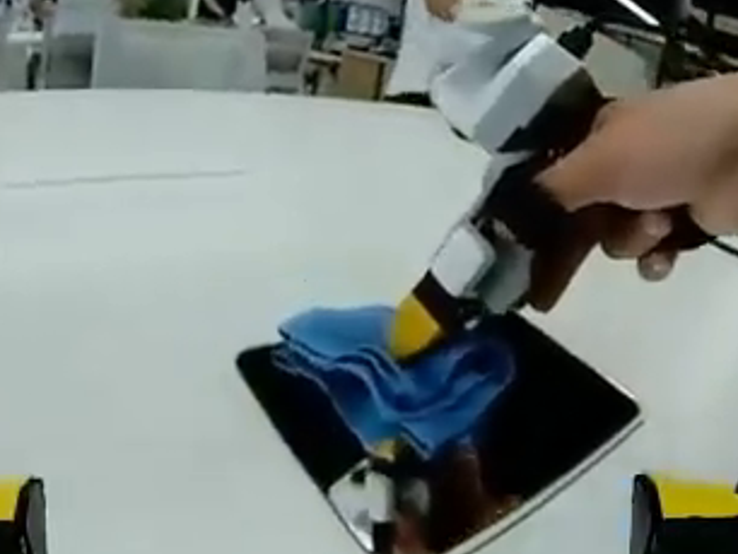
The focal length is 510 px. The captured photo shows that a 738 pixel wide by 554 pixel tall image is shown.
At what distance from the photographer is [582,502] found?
0.797 feet

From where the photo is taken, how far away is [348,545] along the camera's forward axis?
0.650ft

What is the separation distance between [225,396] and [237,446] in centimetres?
3.7

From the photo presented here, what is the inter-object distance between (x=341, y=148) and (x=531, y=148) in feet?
2.082

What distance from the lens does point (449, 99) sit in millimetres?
251

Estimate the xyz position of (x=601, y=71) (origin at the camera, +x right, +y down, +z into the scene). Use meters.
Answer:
(0.720, -0.622, 1.359)

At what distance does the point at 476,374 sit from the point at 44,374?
0.794 ft

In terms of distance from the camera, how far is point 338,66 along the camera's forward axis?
409.0 cm

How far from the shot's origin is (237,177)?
605 millimetres

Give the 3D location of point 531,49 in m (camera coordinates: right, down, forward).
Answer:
(0.079, -0.107, 0.218)

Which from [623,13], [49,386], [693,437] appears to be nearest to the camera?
[49,386]

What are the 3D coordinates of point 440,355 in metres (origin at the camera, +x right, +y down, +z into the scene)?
(0.039, 0.042, 0.275)

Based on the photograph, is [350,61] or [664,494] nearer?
[664,494]

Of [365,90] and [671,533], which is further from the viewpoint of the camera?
[365,90]

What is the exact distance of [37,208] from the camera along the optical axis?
1.394 feet

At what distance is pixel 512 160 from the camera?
0.746 ft

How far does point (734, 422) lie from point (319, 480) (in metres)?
0.345

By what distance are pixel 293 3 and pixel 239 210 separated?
3.678 metres

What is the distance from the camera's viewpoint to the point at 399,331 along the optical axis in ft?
0.913

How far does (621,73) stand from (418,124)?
78.8cm

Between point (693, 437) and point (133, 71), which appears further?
point (133, 71)

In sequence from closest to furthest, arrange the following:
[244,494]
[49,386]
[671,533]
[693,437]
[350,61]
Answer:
[671,533] → [244,494] → [49,386] → [693,437] → [350,61]

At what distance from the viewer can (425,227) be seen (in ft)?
1.855
